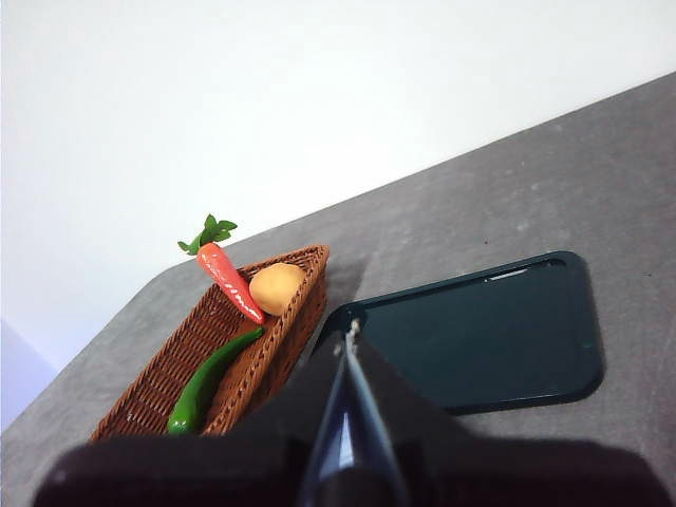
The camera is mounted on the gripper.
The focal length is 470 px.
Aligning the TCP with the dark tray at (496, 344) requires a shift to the right.
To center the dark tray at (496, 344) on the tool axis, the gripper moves 12 centimeters to the right and 14 centimeters down.
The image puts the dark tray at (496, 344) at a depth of 38 centimeters.
